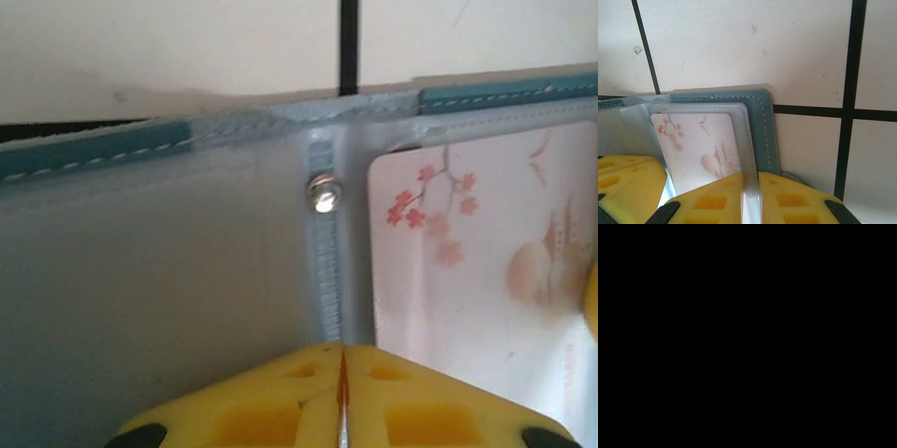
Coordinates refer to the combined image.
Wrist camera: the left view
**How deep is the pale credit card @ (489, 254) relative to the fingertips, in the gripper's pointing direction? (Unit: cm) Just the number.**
2.6

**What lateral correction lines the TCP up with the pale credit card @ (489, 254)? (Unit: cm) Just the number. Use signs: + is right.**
+3.1

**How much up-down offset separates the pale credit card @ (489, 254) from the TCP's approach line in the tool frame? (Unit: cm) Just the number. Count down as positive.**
-0.6

